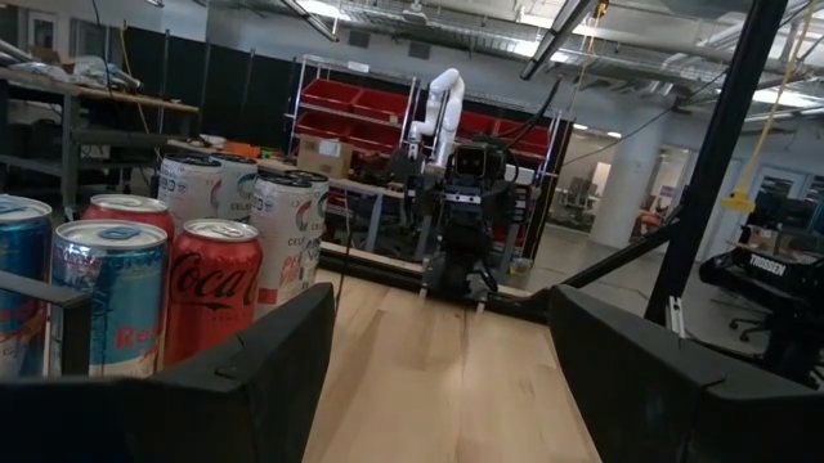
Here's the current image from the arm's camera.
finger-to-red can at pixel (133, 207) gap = 31.5 cm
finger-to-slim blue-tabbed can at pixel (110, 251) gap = 20.2 cm
